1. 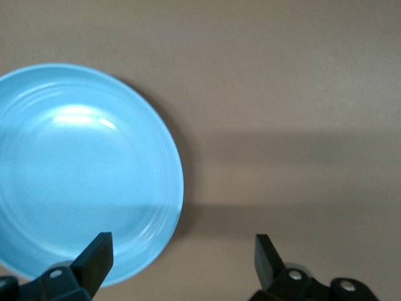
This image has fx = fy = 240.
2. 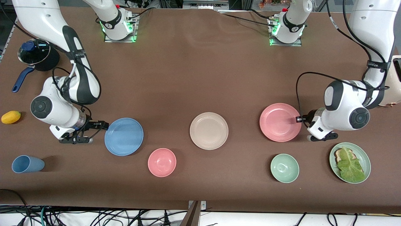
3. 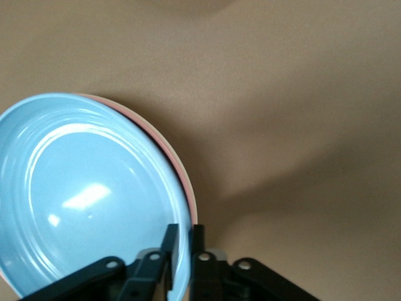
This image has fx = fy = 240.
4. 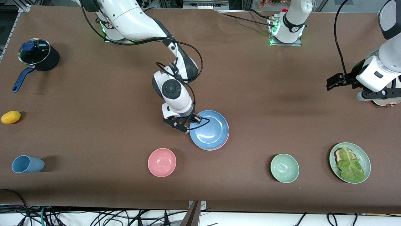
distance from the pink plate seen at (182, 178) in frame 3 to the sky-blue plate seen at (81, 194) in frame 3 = 85 mm
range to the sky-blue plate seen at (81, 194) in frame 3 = 188 mm
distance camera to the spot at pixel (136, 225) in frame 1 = 229 mm
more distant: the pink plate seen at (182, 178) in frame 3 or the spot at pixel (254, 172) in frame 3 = The spot at pixel (254, 172) in frame 3
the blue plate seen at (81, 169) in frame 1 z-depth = 222 mm
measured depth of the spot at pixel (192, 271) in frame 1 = 241 mm
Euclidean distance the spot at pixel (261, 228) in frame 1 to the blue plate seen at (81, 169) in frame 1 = 178 mm
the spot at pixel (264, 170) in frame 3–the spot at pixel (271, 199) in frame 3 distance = 25 mm
